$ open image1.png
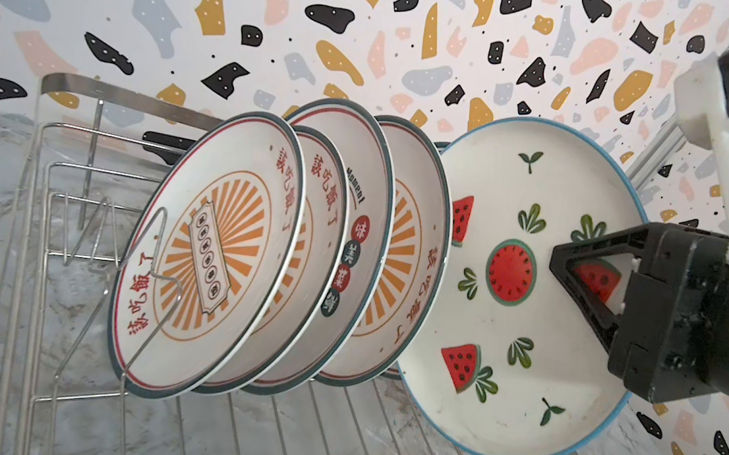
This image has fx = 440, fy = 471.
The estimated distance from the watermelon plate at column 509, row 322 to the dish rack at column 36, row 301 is 30.6 centimeters.
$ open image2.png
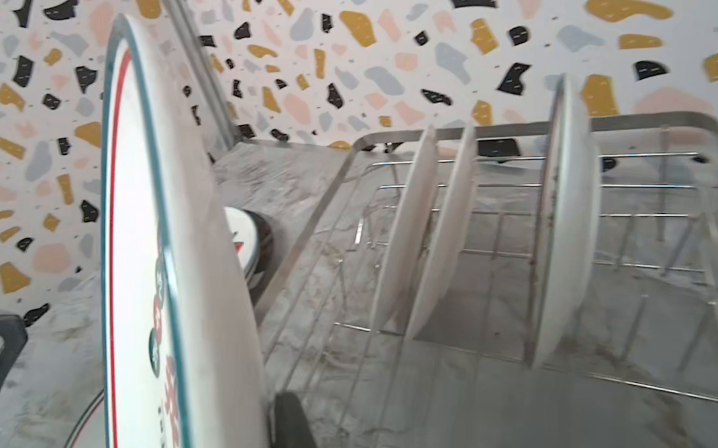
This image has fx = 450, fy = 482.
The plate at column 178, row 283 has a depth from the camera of 6.7 centimeters.
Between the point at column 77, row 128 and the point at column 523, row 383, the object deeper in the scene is the point at column 77, row 128.
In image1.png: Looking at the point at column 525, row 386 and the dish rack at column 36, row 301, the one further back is the dish rack at column 36, row 301.
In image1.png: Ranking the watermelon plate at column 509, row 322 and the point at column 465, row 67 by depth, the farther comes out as the point at column 465, row 67.
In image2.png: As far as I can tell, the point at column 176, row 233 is 6.9 centimeters from the camera.
